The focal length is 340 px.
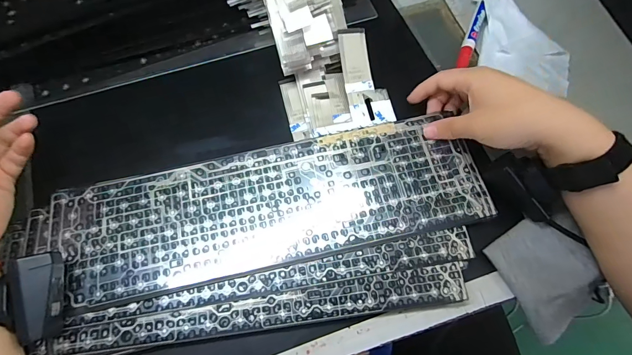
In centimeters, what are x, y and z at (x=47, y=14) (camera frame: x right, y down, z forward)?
(-28.3, -17.2, 36.0)

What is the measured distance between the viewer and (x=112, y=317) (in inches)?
12.12

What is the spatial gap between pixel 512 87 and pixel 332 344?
28.5 centimetres

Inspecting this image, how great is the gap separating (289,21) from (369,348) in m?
0.32

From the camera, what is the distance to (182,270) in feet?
1.05

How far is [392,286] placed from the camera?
31.8cm

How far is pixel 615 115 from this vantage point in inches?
17.40

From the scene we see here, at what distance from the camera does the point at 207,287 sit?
12.41 inches

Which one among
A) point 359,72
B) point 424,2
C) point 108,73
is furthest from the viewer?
point 424,2

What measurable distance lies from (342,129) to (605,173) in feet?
0.76

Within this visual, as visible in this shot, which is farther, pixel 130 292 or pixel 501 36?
pixel 501 36

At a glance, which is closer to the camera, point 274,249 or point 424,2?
point 274,249

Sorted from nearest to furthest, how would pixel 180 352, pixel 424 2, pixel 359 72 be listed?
pixel 180 352 → pixel 359 72 → pixel 424 2

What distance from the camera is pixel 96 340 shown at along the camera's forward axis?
0.986 ft

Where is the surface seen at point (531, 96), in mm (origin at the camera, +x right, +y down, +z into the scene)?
(191, -72, 302)

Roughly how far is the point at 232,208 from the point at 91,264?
5.51 inches

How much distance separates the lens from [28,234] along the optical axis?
1.104 ft

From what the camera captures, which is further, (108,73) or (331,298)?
(108,73)

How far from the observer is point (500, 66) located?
0.43 meters

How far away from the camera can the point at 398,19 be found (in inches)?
18.34

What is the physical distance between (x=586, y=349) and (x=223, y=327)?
0.50 meters

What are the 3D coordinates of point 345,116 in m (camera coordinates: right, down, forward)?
(0.032, -0.067, 0.380)

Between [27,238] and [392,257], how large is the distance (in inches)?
14.03
